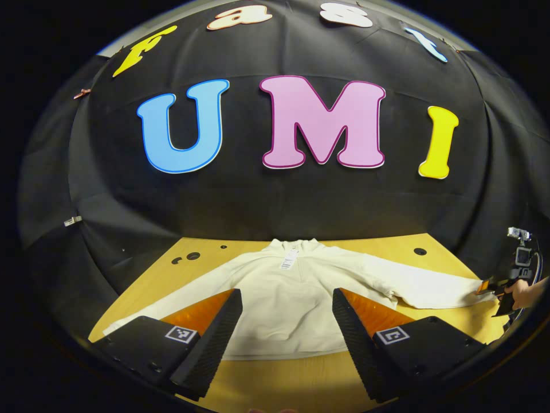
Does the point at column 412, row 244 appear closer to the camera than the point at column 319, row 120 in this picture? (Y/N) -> N
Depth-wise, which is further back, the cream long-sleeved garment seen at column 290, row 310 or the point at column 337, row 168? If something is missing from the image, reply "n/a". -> The point at column 337, row 168
